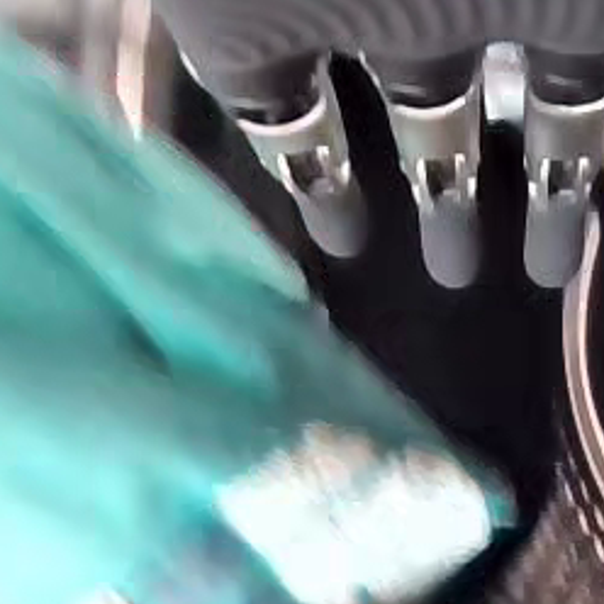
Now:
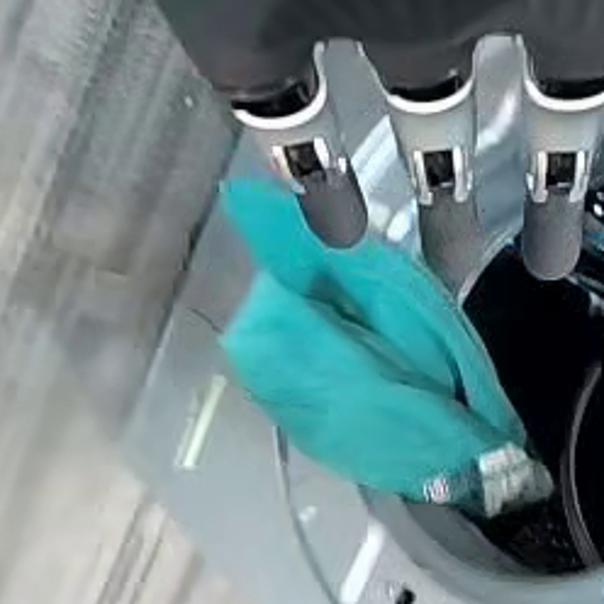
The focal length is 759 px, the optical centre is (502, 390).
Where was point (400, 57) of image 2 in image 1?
on the gripper
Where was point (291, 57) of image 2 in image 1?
on the gripper
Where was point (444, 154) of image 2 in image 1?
on the gripper
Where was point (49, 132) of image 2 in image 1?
out of view
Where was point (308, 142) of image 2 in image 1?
on the gripper
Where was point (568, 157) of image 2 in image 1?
on the gripper
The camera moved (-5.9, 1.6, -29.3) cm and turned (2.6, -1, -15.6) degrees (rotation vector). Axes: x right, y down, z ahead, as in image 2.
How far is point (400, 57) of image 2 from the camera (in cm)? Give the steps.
Same point in image 1: it moves with the camera, so can't triangulate
Depth: about 12.1 cm
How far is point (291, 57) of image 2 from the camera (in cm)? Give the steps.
Same point in image 1: it moves with the camera, so can't triangulate
Depth: about 10.2 cm
